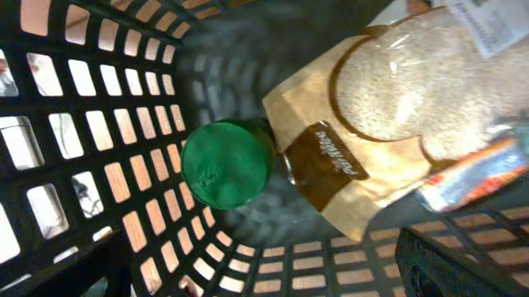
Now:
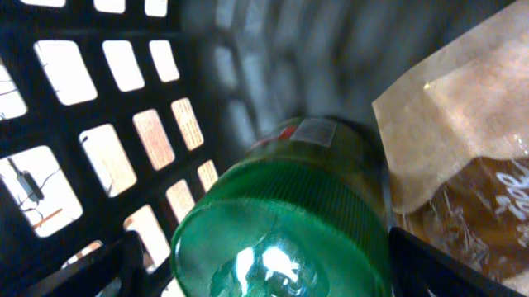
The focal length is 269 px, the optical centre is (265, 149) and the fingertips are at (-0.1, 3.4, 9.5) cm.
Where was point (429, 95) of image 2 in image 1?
[284, 98]
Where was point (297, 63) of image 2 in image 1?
[235, 90]
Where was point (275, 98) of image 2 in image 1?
[224, 107]
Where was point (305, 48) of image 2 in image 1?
[239, 83]
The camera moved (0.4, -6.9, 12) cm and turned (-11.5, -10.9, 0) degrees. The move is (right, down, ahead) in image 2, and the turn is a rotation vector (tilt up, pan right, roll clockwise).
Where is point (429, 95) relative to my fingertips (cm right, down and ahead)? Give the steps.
Match in image 1: (284, 98)
Lens distortion: small
With the camera's turn undone = (284, 98) rotated by (11.5, 10.9, 0) degrees = (340, 36)
Shift in x = 340 - 429 = -89 px
Pixels from centre = 340 - 265 = 75 px
Depth = (focal length * move right - pixels from centre * move ahead) / shift = (269 * 0.4 - 75 * 12) / (-89) = (107.6 - 900) / (-89) = -792.4 / (-89) = 8.9 cm
Right of the camera = (x - centre x) * depth / focal length = (429 - 265) * 8.9 / 269 = 5.4 cm
Down from the camera = (y - centre y) * depth / focal length = (95 - 149) * 8.9 / 269 = -1.8 cm
From the fingertips = (right, down, depth) - fingertips = (5.4, -1.8, 8.9) - (-0.1, 3.4, 9.5) = (5.5, -5.2, -0.6) cm
Between the fingers? no
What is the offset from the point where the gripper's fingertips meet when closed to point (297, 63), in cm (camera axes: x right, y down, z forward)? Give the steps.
Match in image 1: (235, 90)
Lens distortion: small
With the camera's turn undone = (235, 90) rotated by (11.5, 10.9, 0) degrees = (286, 30)
Shift in y = 30 - 63 = -33 px
Pixels from centre = 30 - 149 = -119 px
Depth = (focal length * move down - pixels from centre * move ahead) / shift = (269 * (-6.9) - (-119) * 12) / (-33) = (-1856.1 - (-1428)) / (-33) = -428.1 / (-33) = 13.0 cm
Right of the camera = (x - centre x) * depth / focal length = (297 - 265) * 13.0 / 269 = 1.5 cm
Down from the camera = (y - centre y) * depth / focal length = (63 - 149) * 13.0 / 269 = -4.2 cm
From the fingertips = (right, down, depth) - fingertips = (1.5, -4.2, 13.0) - (-0.1, 3.4, 9.5) = (1.6, -7.6, 3.5) cm
Between the fingers? no
